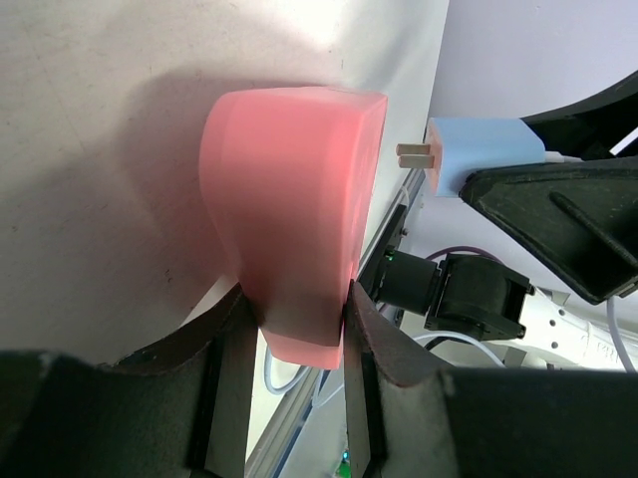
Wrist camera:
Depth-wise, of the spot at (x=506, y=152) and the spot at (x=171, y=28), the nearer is the spot at (x=171, y=28).
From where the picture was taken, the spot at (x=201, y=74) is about 12 cm away.
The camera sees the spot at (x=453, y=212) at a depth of 70 cm.
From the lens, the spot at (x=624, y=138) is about 20 cm away.
